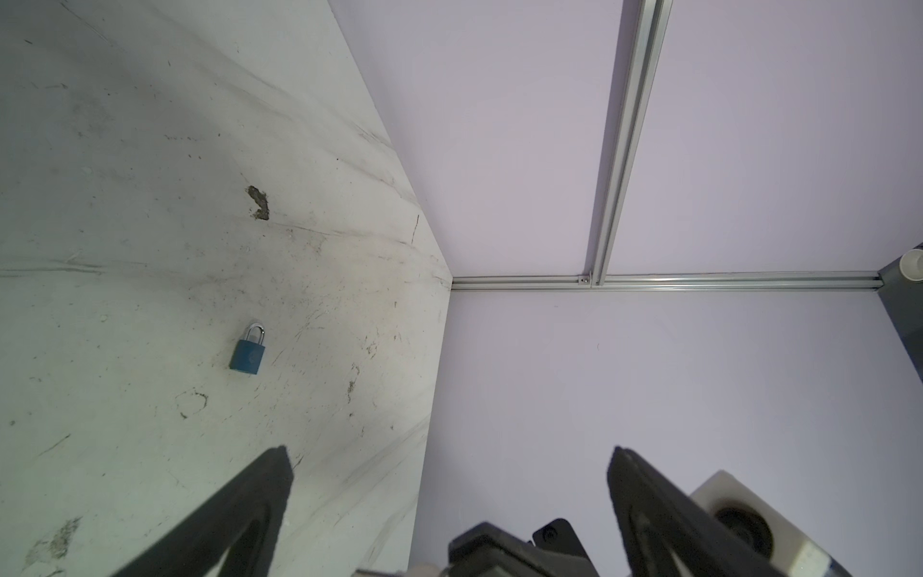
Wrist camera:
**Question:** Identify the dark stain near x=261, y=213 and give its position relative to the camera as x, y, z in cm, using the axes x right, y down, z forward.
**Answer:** [-18.5, -6.4, 31.3]

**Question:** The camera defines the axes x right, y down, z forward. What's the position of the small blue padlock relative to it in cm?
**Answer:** [-18.1, 5.7, 28.7]

